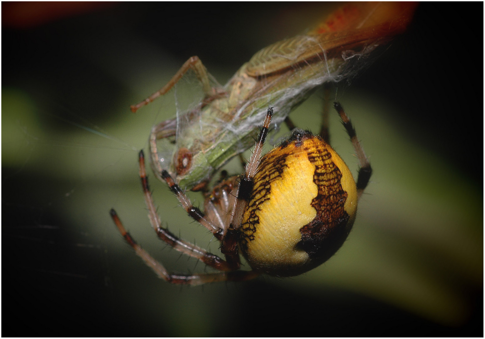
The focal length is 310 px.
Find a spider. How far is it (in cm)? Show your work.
Pixel: (269, 209)
Edges: (143, 259), (370, 170)
Size in pixels = sqrt((370 - 143)^2 + (259 - 170)^2) = 244 px
Actual size ≈ 2.1 cm
Distance from the camera = focal length * actual size / size in pixels = 310 * 2.1 / 244 = 2.7 cm
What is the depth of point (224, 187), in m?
0.03
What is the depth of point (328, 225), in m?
0.03
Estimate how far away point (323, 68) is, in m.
0.03
